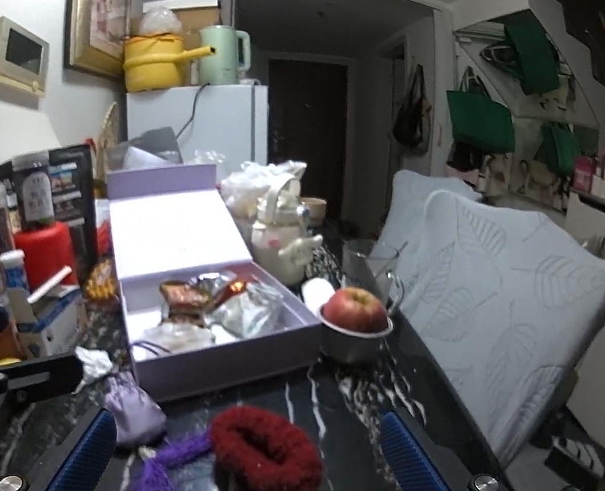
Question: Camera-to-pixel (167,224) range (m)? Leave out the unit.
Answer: 0.592

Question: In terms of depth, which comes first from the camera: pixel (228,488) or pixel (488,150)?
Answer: pixel (228,488)

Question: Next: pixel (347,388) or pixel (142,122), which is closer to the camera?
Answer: pixel (347,388)

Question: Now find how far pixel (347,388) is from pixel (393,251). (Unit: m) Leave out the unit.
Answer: 0.234

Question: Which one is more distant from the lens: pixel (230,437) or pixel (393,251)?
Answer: pixel (393,251)

